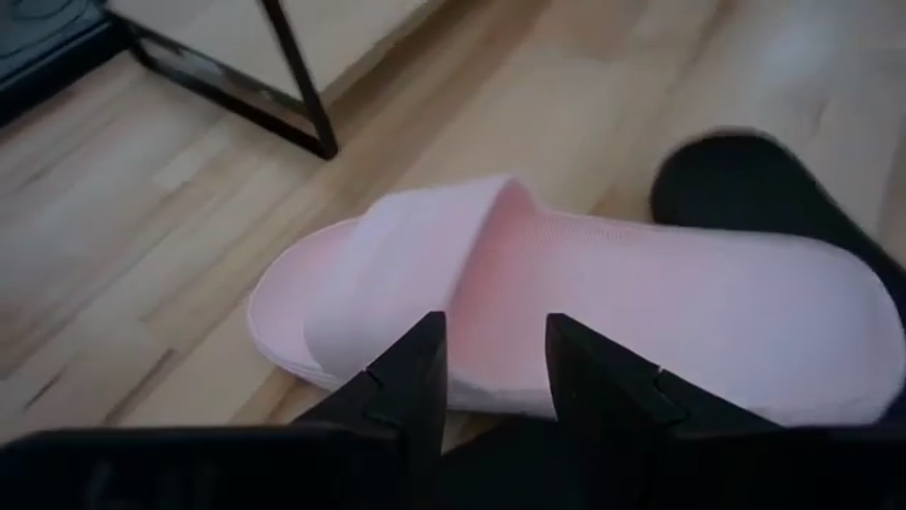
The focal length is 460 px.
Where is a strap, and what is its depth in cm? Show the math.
Pixel: (391, 278)
Edge pixels: (318, 361), (473, 182)
Size in pixels = √((473 − 318)² + (361 − 182)²) = 237 px
Physical size ≈ 9.9 cm
Depth = focal length × physical size ÷ size in pixels = 460 × 9.9 ÷ 237 = 19.2 cm
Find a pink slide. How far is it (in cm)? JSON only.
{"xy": [756, 312], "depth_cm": 16.0}
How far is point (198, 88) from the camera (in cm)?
33.4
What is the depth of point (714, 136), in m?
0.252
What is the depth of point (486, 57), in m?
0.353
